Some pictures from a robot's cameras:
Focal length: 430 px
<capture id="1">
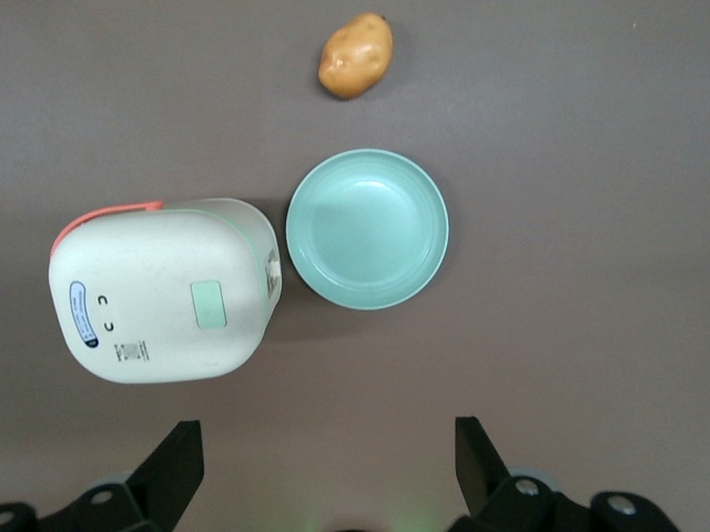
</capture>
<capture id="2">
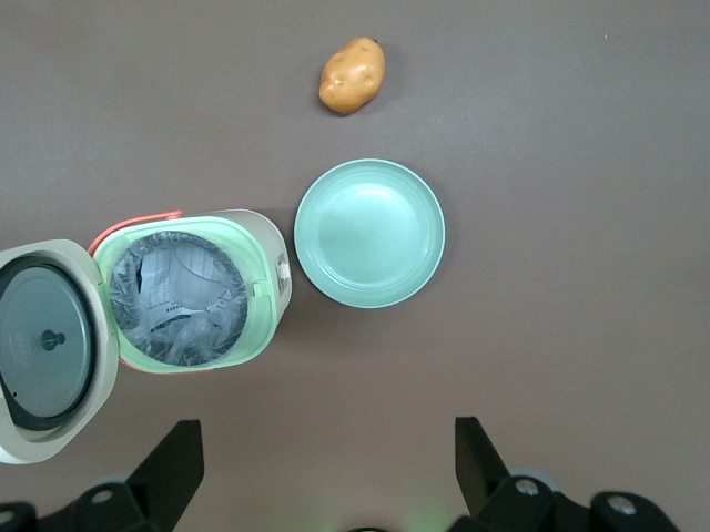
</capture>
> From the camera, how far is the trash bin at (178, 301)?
The camera is 42.6 centimetres from the trash bin at (178, 301).
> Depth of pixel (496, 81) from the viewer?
The camera is 54.9 centimetres from pixel (496, 81).
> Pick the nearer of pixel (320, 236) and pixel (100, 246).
pixel (100, 246)
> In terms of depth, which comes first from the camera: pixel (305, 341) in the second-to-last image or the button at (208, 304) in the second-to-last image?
The button at (208, 304) in the second-to-last image is closest.
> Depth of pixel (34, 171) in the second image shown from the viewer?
Around 58.2 centimetres.
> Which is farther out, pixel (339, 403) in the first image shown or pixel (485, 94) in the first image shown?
Pixel (339, 403) in the first image shown is farther.
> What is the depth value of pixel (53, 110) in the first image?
The camera is 51.4 centimetres from pixel (53, 110) in the first image.
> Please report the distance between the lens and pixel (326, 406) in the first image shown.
Estimated at 61.6 centimetres.
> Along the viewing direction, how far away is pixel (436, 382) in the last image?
Roughly 63.6 centimetres.
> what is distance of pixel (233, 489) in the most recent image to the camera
Estimated at 68.1 centimetres.
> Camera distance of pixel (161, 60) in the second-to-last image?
It's 50.0 centimetres away.
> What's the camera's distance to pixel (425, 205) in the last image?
It's about 57.0 centimetres away.
